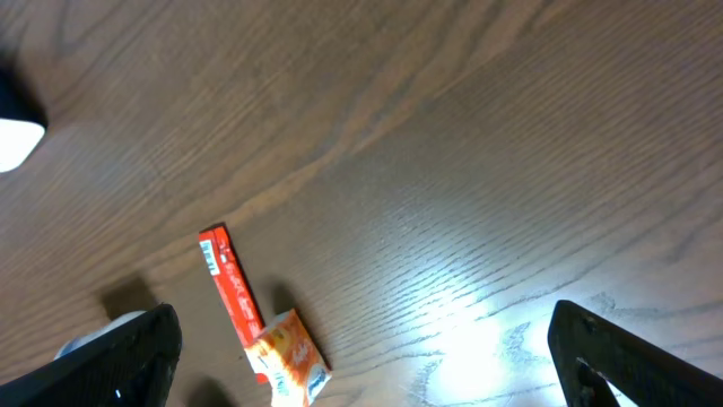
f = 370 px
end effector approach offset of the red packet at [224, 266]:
8.3 inches
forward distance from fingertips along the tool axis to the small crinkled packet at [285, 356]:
5.7 inches
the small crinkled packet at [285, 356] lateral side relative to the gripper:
left
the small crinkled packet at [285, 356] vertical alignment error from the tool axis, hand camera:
6.5 inches down
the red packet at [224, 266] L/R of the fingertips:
left
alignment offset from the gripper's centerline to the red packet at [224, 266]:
4.9 inches left, 4.8 inches down
